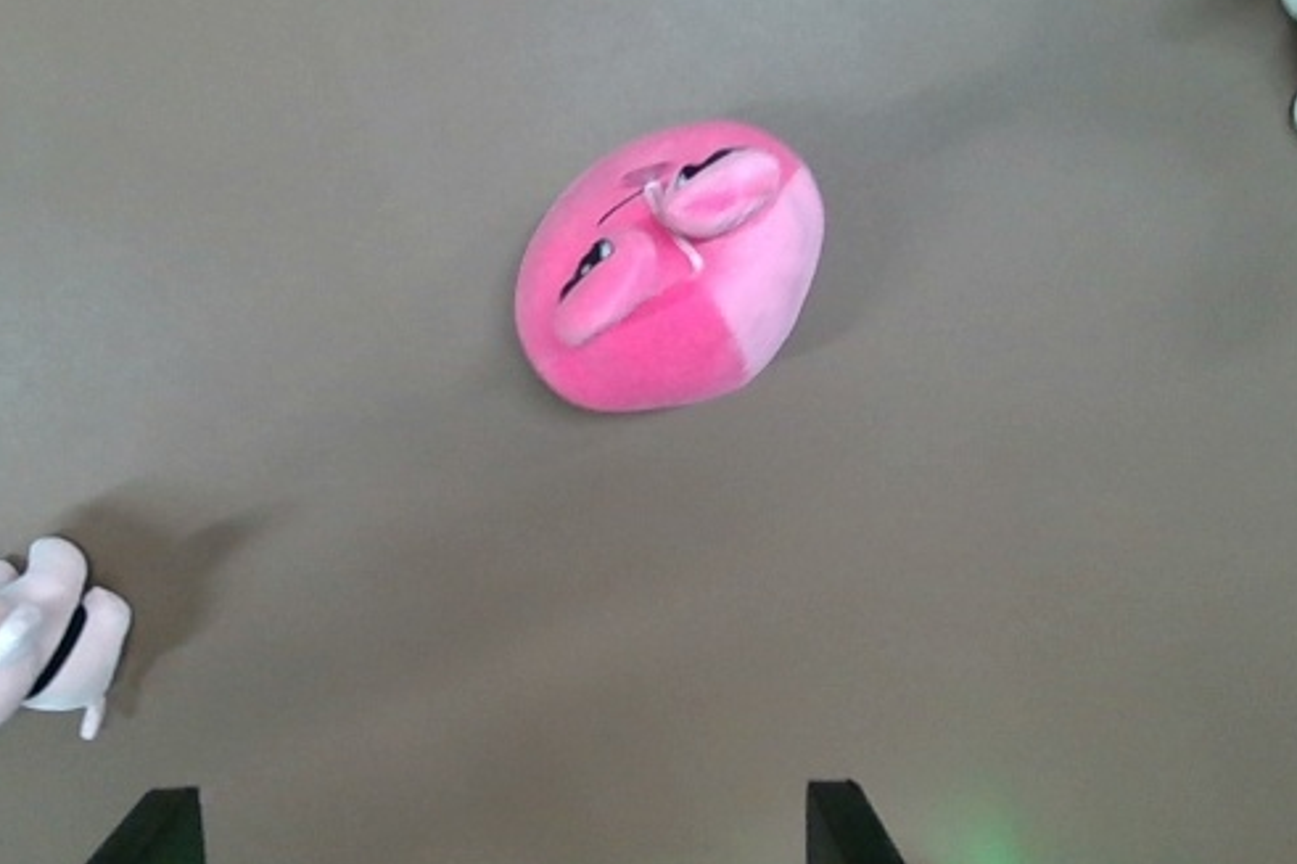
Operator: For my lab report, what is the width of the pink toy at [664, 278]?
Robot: 177mm
